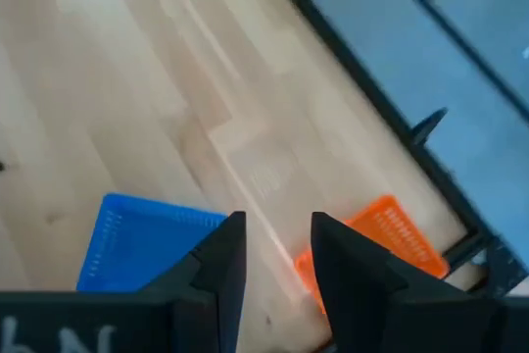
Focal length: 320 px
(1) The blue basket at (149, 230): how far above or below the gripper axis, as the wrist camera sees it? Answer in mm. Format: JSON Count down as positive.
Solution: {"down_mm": 152}
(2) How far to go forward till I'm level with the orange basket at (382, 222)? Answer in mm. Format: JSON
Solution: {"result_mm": 276}
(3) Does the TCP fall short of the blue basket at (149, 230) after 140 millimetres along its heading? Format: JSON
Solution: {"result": true}
